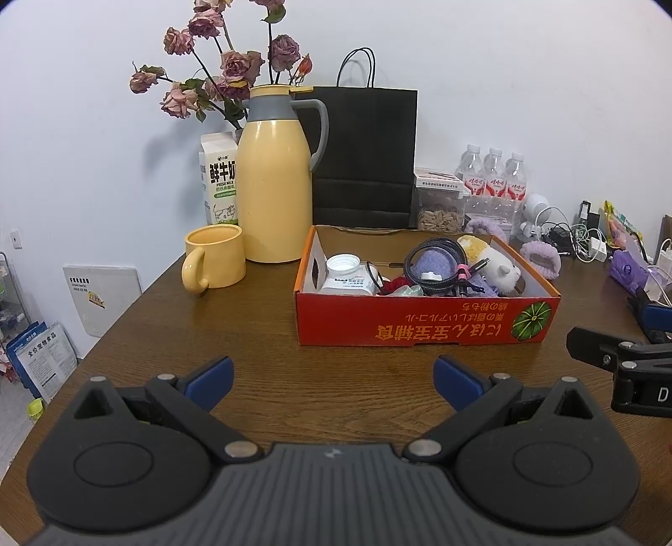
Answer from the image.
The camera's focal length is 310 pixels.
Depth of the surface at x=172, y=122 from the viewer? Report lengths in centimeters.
66.5 cm

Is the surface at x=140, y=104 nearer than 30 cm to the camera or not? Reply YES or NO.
NO

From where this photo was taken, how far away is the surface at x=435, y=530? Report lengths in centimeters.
3.6 cm

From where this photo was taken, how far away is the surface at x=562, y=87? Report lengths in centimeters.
54.4 cm

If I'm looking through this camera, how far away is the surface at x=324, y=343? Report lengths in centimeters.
34.6 cm

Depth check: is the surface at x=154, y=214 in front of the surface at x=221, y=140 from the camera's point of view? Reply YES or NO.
NO

